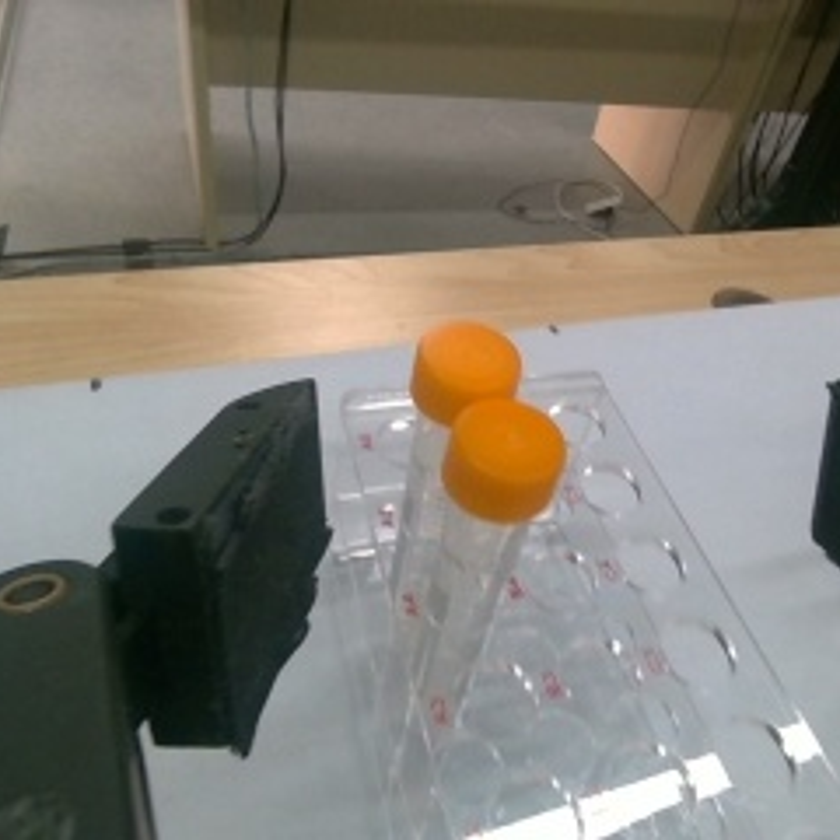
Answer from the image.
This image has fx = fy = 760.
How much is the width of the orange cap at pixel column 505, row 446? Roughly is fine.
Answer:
2 cm
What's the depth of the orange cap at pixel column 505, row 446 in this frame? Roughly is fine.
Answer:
13 cm
